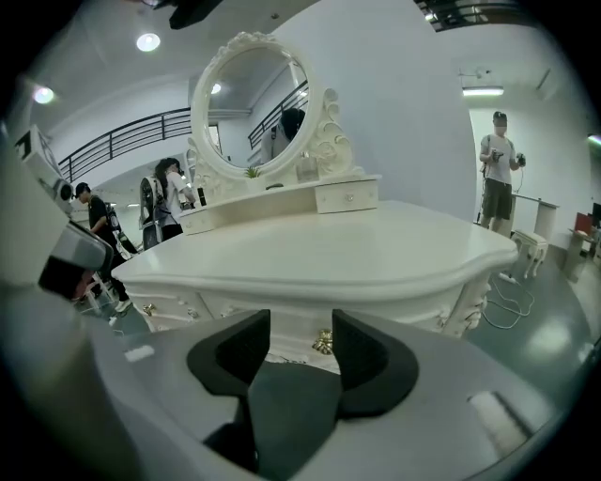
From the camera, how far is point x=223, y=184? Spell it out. fifty-one centimetres
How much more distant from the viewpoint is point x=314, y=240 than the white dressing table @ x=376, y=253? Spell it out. seven centimetres
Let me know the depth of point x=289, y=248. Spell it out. twenty centimetres
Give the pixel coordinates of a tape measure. no tape measure visible
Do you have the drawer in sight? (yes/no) yes
